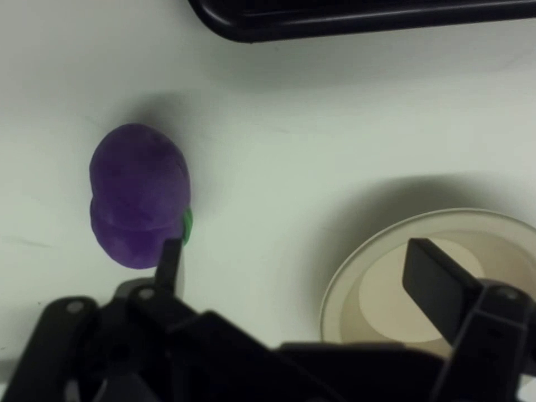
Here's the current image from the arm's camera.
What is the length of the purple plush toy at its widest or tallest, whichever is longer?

Around 3.3 inches long.

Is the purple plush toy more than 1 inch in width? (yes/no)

Yes.

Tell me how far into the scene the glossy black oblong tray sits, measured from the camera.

The camera is 8.7 inches from the glossy black oblong tray.

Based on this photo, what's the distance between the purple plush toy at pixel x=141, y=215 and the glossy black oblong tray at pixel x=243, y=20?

Close to 4.7 inches.

